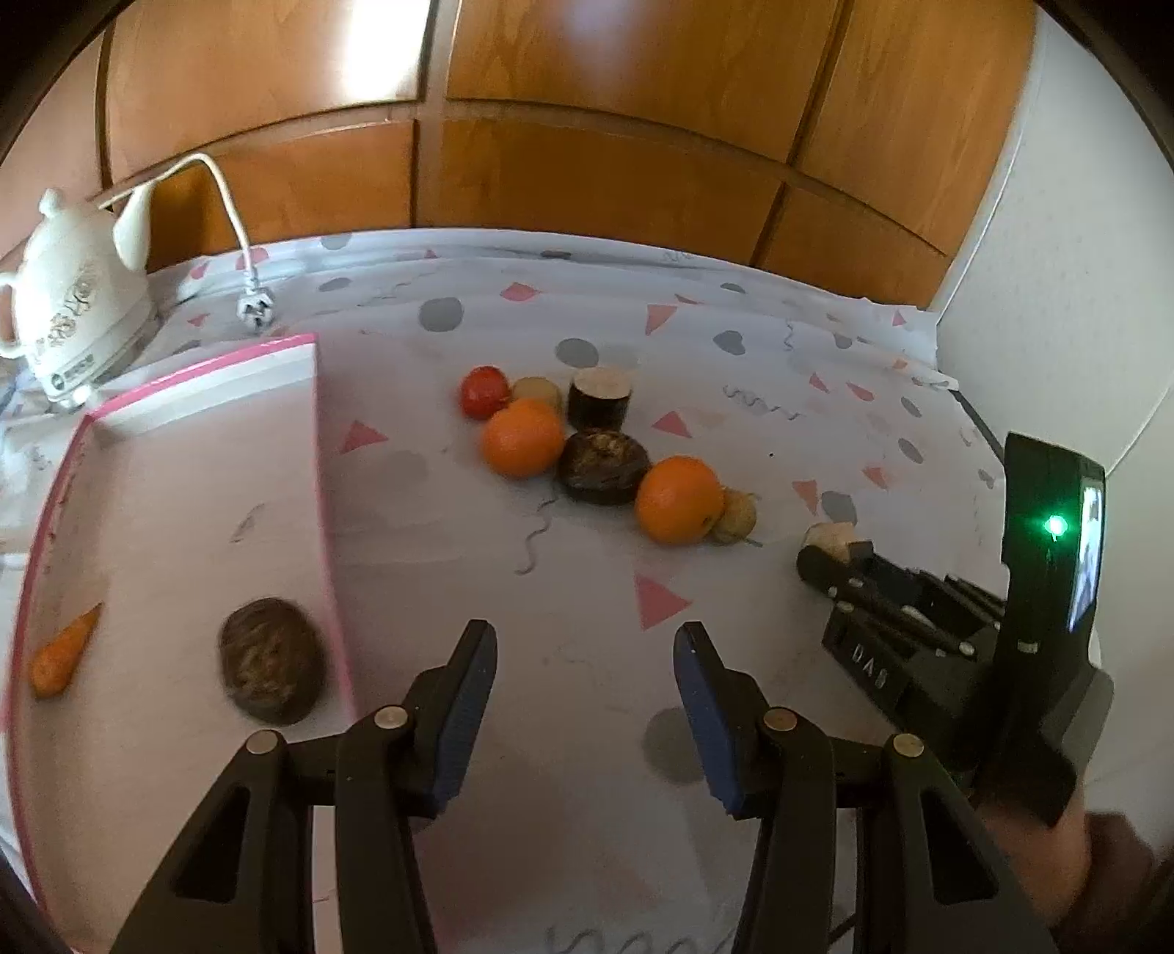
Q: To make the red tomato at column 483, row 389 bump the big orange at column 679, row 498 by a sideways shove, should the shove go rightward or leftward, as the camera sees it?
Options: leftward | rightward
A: rightward
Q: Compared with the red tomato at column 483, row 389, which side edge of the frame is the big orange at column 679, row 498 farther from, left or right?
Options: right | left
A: left
